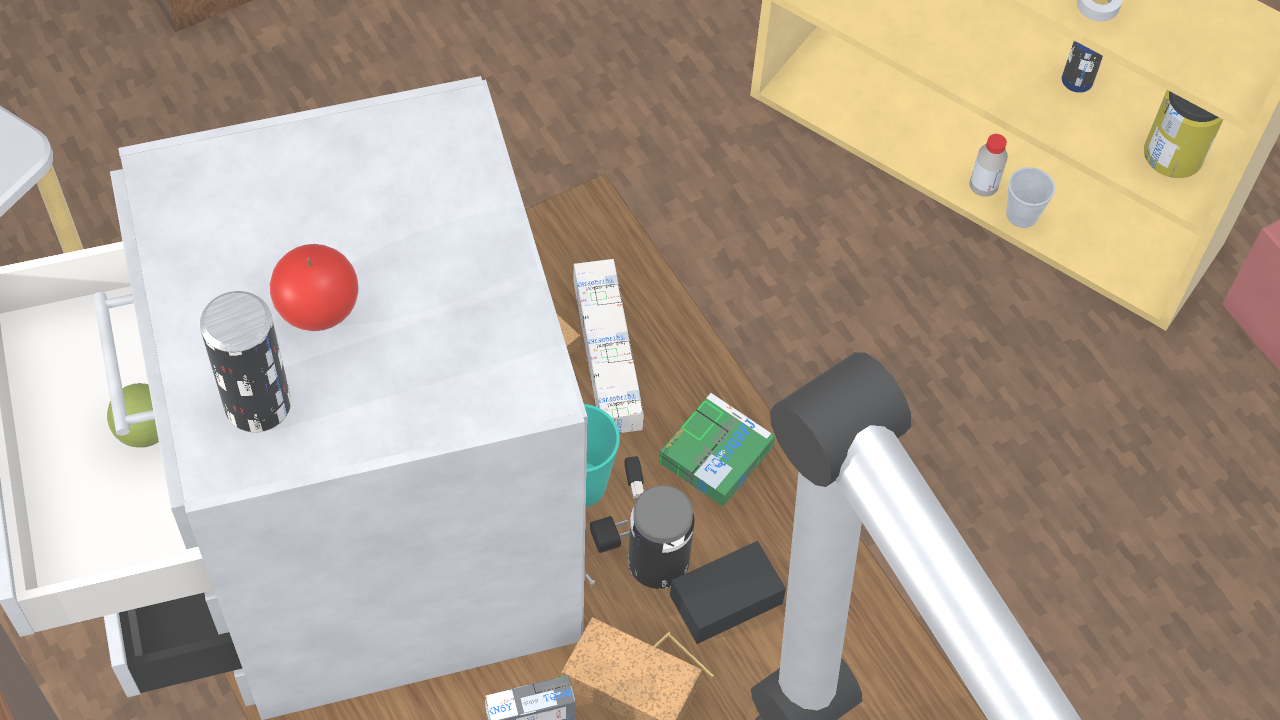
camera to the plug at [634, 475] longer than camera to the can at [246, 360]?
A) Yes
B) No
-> A)
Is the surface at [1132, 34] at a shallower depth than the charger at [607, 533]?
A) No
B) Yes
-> A)
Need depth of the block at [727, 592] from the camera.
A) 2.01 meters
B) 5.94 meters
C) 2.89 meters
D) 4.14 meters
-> A)
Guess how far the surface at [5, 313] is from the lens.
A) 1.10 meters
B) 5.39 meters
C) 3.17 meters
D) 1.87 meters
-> D)
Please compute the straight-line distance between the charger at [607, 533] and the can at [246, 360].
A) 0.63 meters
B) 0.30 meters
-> A)
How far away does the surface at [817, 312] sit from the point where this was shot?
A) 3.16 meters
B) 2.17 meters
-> A)
